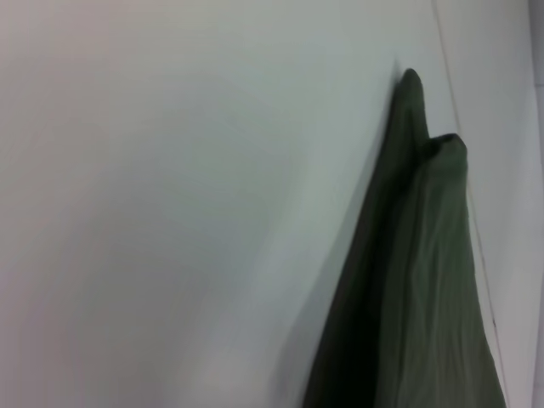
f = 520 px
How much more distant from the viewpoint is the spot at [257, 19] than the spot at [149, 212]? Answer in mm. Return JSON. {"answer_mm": 43}
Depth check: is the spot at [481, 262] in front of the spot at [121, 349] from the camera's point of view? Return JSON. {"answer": false}
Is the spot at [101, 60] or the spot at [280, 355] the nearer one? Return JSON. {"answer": "spot at [101, 60]"}
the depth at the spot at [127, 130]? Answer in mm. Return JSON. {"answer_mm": 126}
